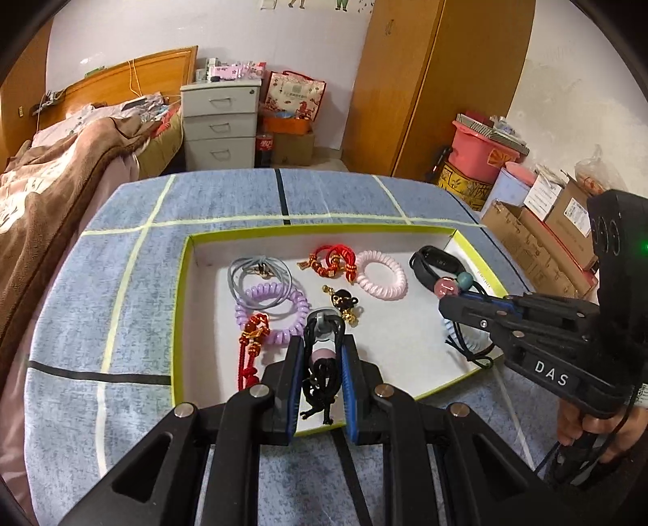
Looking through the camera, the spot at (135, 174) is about 58 centimeters away.
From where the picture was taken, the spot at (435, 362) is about 17 centimeters away.
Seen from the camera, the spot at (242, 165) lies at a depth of 120 centimeters.
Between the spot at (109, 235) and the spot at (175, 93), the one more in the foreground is the spot at (109, 235).
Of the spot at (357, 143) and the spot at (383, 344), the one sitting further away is the spot at (357, 143).
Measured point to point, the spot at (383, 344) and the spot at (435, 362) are 5 centimeters apart.
